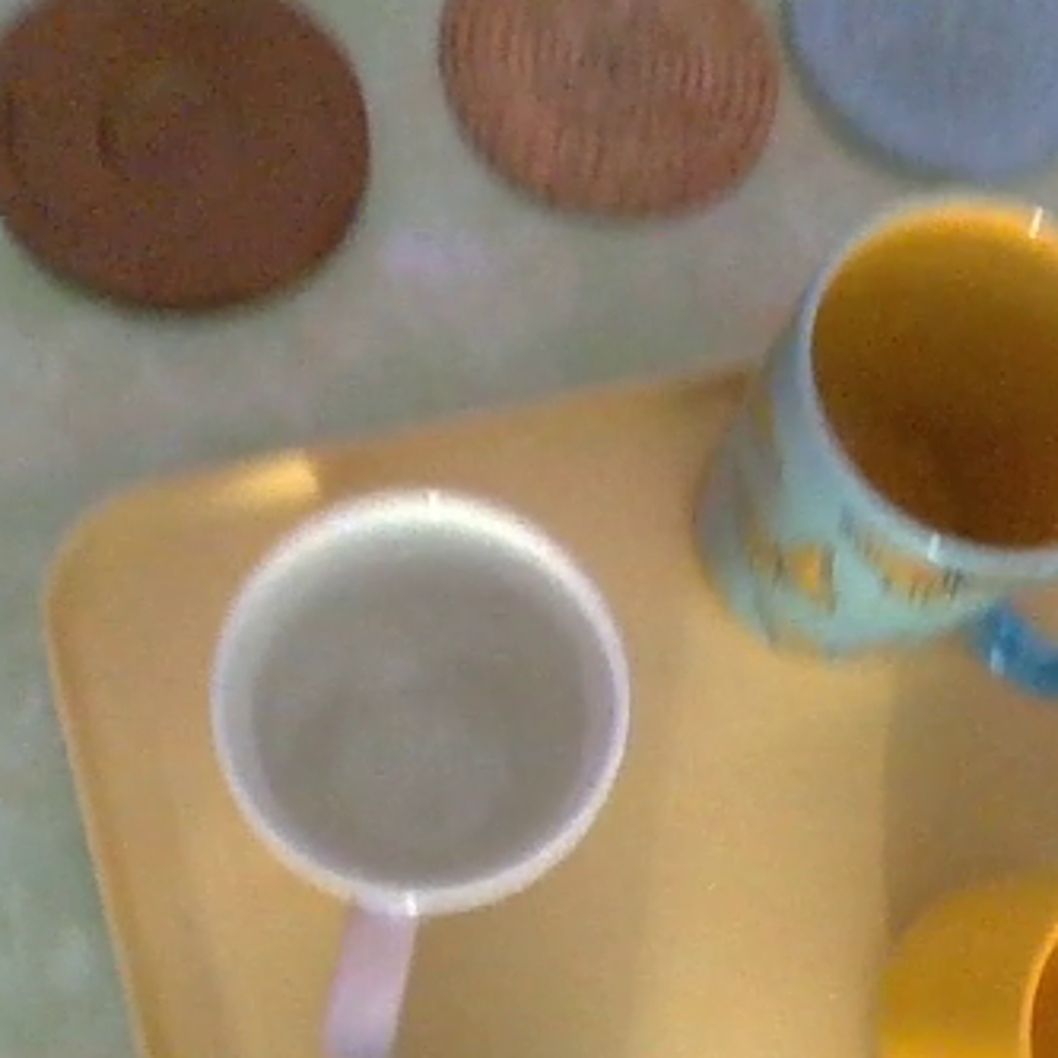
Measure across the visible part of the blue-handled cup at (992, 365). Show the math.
Real size ≈ 9.9 cm
Edge pixels: (944, 634), (1020, 209)
Apparent size = √((1020 - 944)² + (634 - 209)²) = 432 px
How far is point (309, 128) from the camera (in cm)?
36.4
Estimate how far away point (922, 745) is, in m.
0.369
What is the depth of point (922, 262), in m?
0.293
